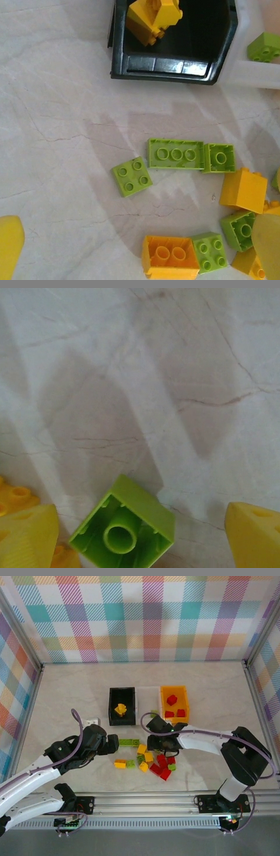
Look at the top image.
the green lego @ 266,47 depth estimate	289 millimetres.
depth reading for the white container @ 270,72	268 millimetres.
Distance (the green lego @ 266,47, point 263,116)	87 millimetres.
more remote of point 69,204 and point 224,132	Point 224,132.
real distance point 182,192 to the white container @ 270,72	172 millimetres.
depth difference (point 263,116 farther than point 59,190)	78 millimetres.
